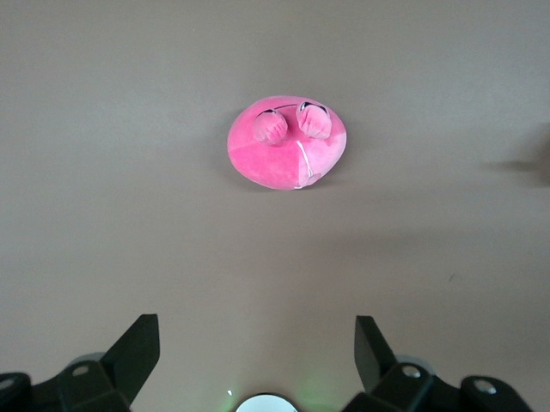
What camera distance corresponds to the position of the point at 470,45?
0.578 meters

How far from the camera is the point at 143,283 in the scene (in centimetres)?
66.3

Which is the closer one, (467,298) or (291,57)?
(291,57)

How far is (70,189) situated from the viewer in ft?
2.068

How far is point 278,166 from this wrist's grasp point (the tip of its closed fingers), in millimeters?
369

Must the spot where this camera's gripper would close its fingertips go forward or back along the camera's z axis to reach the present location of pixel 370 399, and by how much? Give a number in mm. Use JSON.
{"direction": "back", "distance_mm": 79}

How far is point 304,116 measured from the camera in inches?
17.40

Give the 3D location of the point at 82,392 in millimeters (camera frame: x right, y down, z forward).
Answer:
(-55, 52, 94)

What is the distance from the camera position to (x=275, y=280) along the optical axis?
65.8cm

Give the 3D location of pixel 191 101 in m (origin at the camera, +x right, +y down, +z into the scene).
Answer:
(-0.156, -0.195, 0.599)

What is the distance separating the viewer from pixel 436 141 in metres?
0.607

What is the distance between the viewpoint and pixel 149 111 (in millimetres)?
603

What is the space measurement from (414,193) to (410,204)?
0.022m

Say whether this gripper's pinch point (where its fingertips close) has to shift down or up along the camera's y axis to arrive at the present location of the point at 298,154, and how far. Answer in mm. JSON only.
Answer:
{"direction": "up", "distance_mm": 144}

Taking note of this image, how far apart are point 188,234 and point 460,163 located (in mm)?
529

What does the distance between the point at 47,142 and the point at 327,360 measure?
2.276 ft

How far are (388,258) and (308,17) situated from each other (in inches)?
18.27

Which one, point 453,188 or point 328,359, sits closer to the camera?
point 453,188

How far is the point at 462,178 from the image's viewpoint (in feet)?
2.030

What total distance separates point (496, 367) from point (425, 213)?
370 mm

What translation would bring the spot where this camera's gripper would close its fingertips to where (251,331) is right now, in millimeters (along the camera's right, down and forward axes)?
(-43, 187, 514)

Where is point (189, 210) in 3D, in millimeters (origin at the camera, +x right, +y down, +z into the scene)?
(-168, 2, 635)

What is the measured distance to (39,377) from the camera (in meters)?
0.702

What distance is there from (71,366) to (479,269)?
0.717 meters

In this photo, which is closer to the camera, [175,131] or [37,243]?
[175,131]
